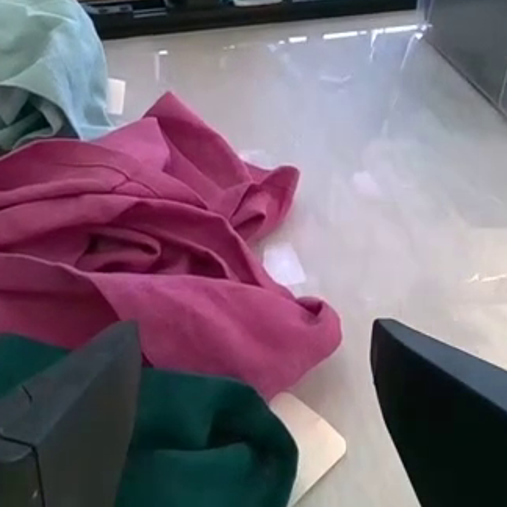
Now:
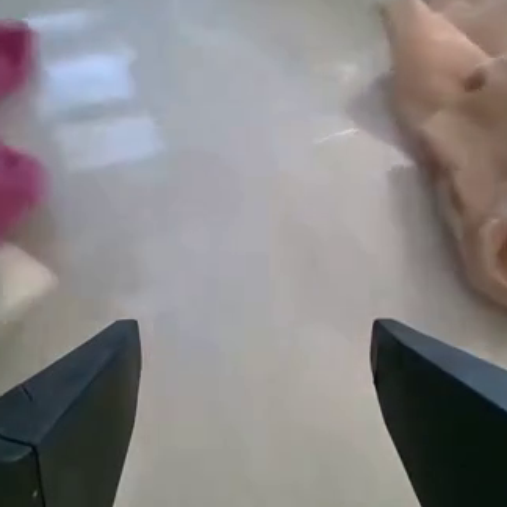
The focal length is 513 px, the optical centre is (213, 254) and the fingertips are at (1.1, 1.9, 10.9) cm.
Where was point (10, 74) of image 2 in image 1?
[277, 216]
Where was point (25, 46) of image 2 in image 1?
[292, 187]
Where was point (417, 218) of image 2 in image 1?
out of view
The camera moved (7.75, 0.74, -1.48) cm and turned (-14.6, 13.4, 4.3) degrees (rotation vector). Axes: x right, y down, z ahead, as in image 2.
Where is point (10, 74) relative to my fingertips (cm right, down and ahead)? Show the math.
Match in image 1: (277, 216)
Lens distortion: small
Without the rotation = (277, 216) rotated by (14.6, -13.4, -4.3) degrees = (148, 78)
Disparity in x = 148 − 10 = 138 px
Pixels from centre = 148 − 213 = -65 px
Depth = (focal length × move right − pixels from centre × move ahead) / disparity = (513 × 7.75 − (-65) × (-1.48)) / 138 = (3975.75 − 96.2) / 138 = 3879.55 / 138 = 28.1 cm
Right of the camera ≈ -11.2 cm
Down from the camera ≈ -10.0 cm
From the fingertips = (right, down, depth) − fingertips = (-11.2, -10.0, 28.1) − (1.1, 1.9, 10.9) = (-12.3, -11.9, 17.2) cm
Between the fingers? no
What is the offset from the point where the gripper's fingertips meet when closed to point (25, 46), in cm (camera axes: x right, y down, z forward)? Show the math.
Match in image 1: (292, 187)
Lens distortion: small
Without the rotation = (292, 187) rotated by (14.6, -13.4, -4.3) degrees = (161, 45)
Disparity in x = 161 − 25 = 136 px
Pixels from centre = 161 − 213 = -52 px
Depth = (focal length × move right − pixels from centre × move ahead) / disparity = (513 × 7.75 − (-52) × (-1.48)) / 136 = (3975.75 − 76.96) / 136 = 3898.79 / 136 = 28.7 cm
Right of the camera ≈ -10.6 cm
Down from the camera ≈ -11.8 cm
From the fingertips = (right, down, depth) − fingertips = (-10.6, -11.8, 28.7) − (1.1, 1.9, 10.9) = (-11.7, -13.7, 17.8) cm
Between the fingers? no
